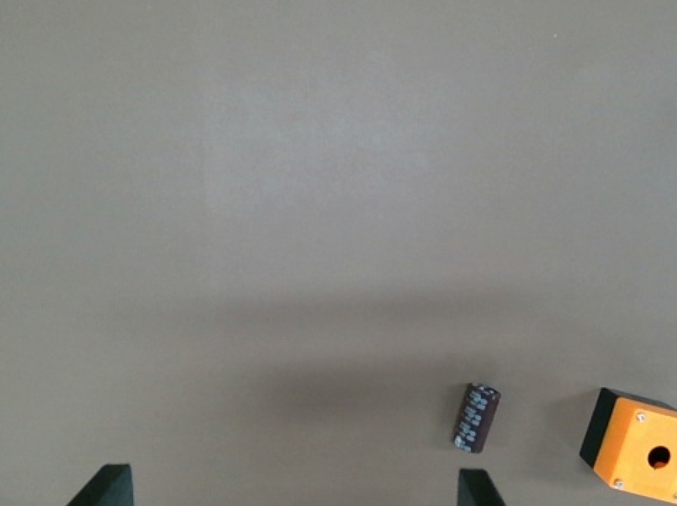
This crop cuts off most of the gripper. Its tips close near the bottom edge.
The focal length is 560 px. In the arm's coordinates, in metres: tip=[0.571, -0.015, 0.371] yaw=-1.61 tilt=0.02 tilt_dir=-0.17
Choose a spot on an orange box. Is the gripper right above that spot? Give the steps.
Orange box: at (643, 446)
Spot straight below the gripper: (321, 306)
Gap right in the picture: about 0.289 m
Gap up in the picture: about -0.125 m
Picture right, in the arm's axes = (cos(yaw), sin(yaw)) = (cos(-1.61), sin(-1.61)) = (-0.039, -0.999)
Picture up, in the arm's axes = (-sin(yaw), cos(yaw)) = (0.999, -0.039)
Move = gap right * picture right + gap up * picture up = 0.289 * (-0.039, -0.999) + (-0.125) * (0.999, -0.039) = (-0.136, -0.284) m
Goal = tip + move = (0.571, -0.015) + (-0.136, -0.284) = (0.435, -0.299) m
Length of the move = sqrt((-0.136)^2 + (-0.284)^2) = 0.315 m
Lined up (within 0.02 m)? 0.315 >= 0.02, so no
